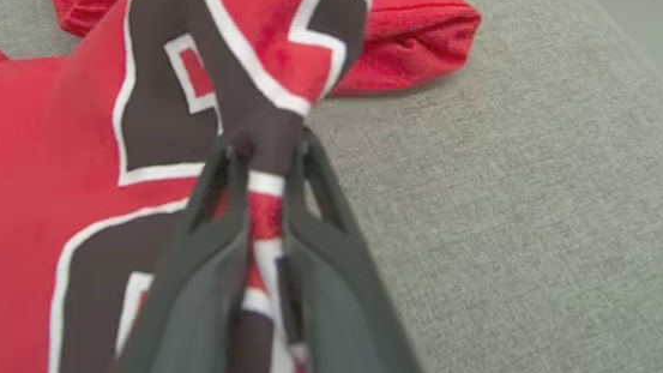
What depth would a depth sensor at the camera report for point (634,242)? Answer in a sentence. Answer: From where the picture was taken, point (634,242) is about 228 mm away.
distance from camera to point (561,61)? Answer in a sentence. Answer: From the look of it, point (561,61) is 266 mm from the camera.
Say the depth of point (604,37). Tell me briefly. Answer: The camera is separated from point (604,37) by 275 mm.
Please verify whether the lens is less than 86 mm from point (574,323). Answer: no
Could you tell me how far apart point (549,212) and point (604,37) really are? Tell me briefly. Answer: Between point (549,212) and point (604,37), the distance is 97 mm.
